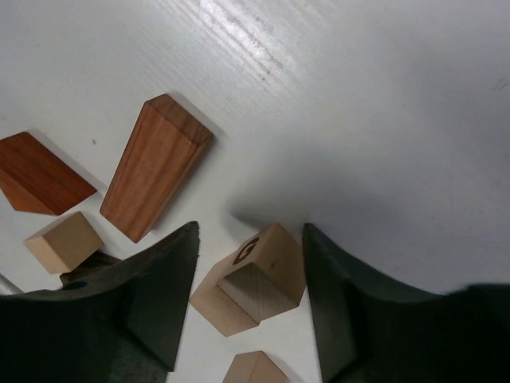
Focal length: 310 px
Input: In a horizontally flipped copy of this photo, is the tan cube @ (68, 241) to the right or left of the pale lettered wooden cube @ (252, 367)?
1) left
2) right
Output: 2) right
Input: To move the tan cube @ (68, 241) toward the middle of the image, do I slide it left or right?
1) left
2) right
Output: 2) right
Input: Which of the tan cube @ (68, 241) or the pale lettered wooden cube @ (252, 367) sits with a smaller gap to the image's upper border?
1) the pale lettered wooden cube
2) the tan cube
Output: 2) the tan cube
